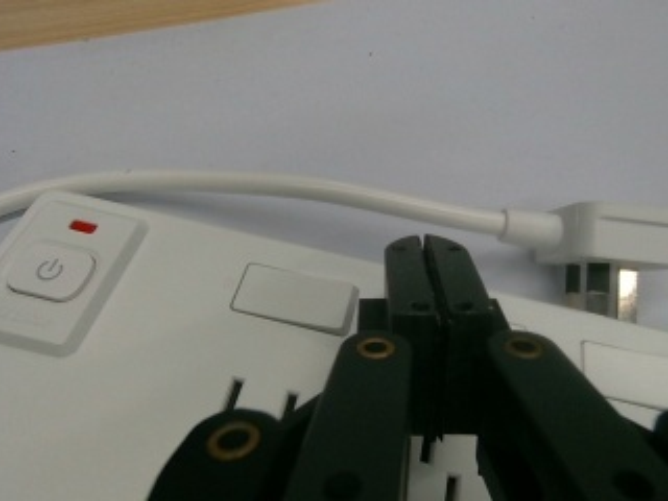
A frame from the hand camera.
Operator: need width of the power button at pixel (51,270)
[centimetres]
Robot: about 1.9 centimetres
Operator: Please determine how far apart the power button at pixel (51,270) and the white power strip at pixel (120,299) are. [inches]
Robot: about 0.7 inches
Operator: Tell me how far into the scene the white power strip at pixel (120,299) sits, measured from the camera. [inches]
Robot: about 4.3 inches
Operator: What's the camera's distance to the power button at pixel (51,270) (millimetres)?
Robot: about 108 millimetres
